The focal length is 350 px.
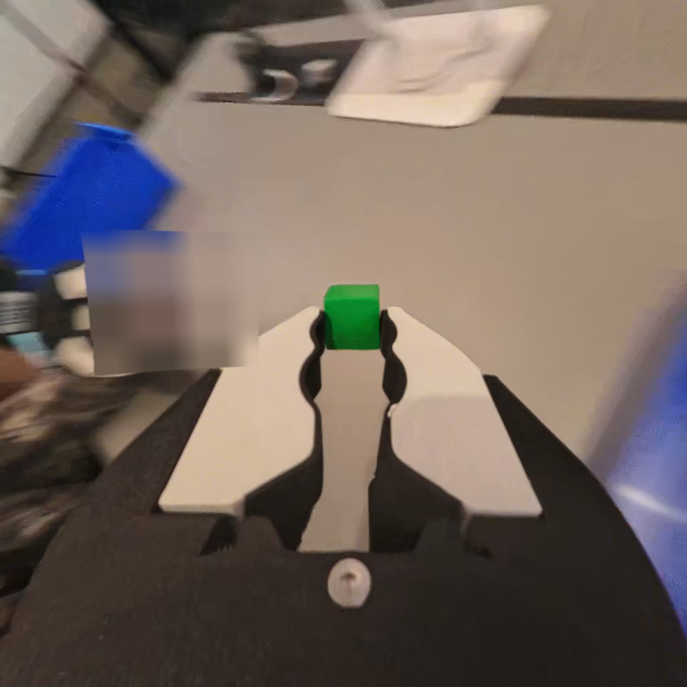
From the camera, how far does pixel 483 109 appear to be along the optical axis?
0.383 meters

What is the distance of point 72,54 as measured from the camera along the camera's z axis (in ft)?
12.665

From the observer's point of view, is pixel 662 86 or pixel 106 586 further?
pixel 662 86

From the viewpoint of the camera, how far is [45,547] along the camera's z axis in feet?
1.437

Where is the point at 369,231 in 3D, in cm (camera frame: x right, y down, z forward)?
(3.1, -13.0, 40.7)

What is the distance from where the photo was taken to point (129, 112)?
291.0cm

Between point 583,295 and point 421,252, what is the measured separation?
0.152 m

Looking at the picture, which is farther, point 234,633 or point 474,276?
point 474,276

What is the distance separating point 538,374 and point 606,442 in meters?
0.064

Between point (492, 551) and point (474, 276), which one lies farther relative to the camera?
point (474, 276)

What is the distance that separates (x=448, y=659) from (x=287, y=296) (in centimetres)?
41.1

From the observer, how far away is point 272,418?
81mm

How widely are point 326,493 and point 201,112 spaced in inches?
29.01

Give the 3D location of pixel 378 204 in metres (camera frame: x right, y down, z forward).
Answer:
(0.042, -0.164, 0.414)

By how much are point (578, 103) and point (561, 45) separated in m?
0.086

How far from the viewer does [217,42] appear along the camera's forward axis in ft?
2.492

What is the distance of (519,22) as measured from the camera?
39.5cm

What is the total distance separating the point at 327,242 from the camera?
0.431 metres

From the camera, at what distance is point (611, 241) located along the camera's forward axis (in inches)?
11.31

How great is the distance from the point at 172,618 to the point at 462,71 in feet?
1.765

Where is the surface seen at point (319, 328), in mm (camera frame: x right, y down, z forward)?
(-8, -5, 119)
